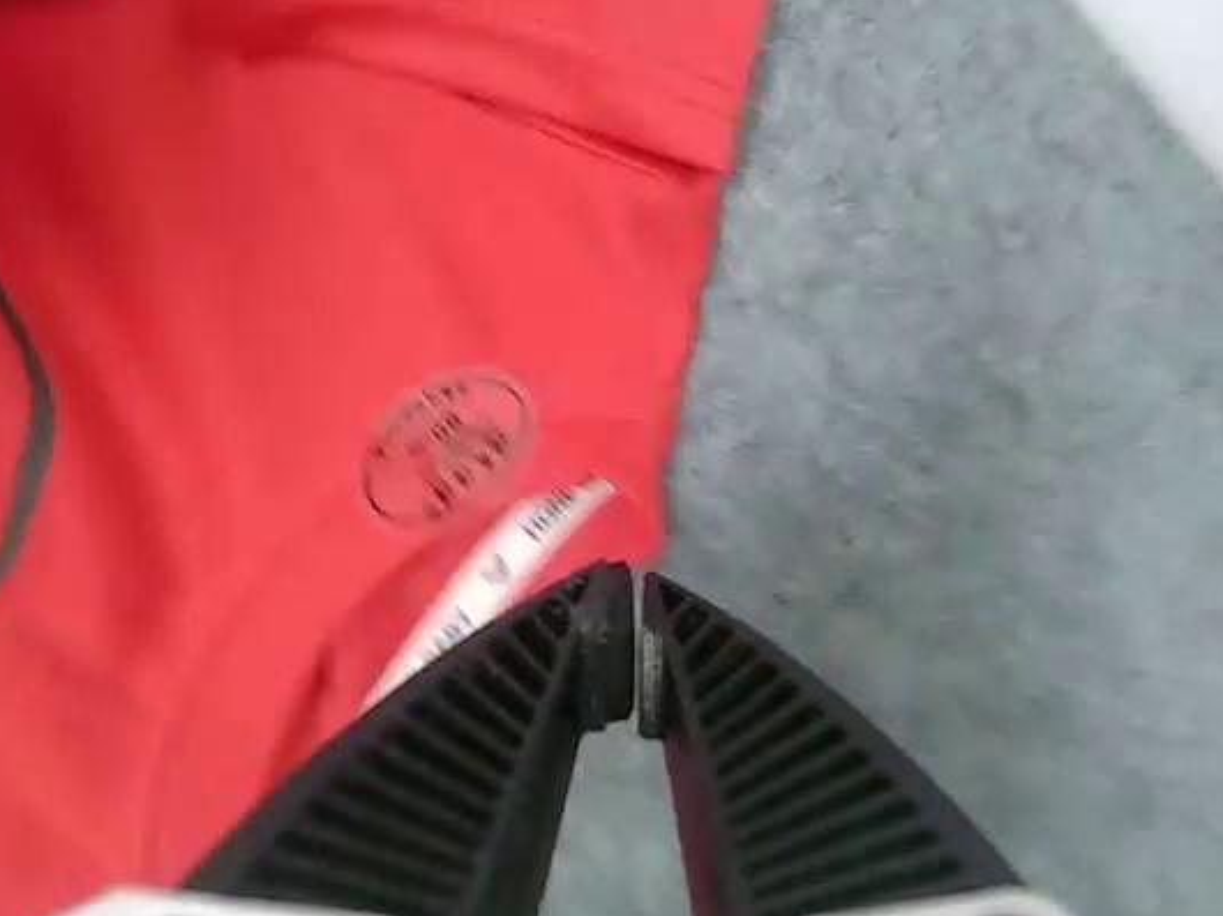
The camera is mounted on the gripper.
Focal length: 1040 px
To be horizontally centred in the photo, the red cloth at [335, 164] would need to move right.
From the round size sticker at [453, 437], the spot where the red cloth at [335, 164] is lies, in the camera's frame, 0.9 in left, 2.0 in up and 0.1 in forward.
